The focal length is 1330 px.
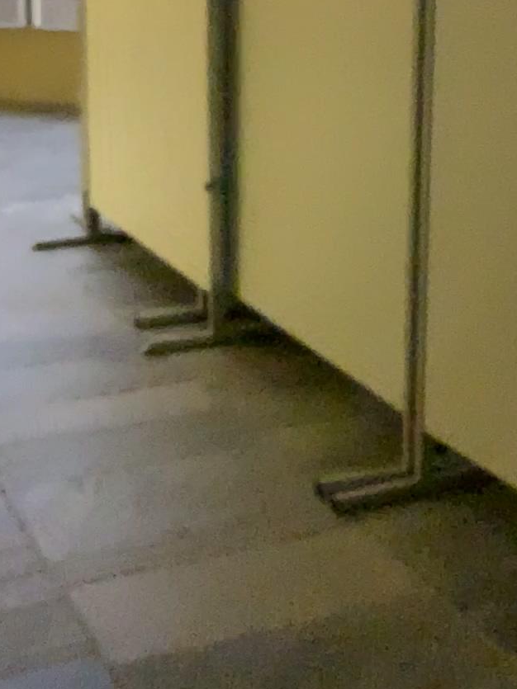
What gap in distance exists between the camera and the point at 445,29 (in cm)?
249

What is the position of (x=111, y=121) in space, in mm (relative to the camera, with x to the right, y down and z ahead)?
(-491, -737, 4378)

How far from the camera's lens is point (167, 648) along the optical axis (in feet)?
7.37

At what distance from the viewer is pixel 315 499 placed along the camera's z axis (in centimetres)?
277

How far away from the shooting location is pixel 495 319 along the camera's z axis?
2500 mm

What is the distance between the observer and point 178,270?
3945mm

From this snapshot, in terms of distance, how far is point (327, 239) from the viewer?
122 inches

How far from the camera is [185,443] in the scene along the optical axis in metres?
3.05

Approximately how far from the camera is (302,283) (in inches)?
129

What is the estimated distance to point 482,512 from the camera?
107 inches
